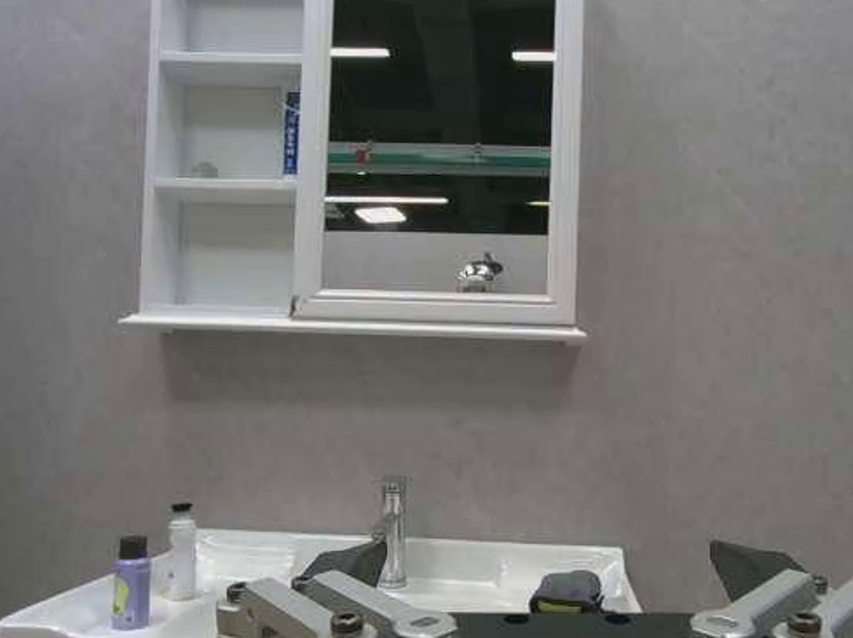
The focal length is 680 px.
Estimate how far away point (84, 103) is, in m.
1.272
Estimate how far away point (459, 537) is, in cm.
124.0
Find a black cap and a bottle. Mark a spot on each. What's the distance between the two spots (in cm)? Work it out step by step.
Black cap: pixel (131, 548), depth ≈ 90.3 cm
Bottle: pixel (182, 527), depth ≈ 103.7 cm
Difference in the image plane ≈ 0.3 cm
Depth difference = 103.7 - 90.3 = 13.4 cm
Straight-line distance = √(difference in the image plane² + depth difference²) = √(0.3² + 13.4²) = 13.4 cm
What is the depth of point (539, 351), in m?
1.234
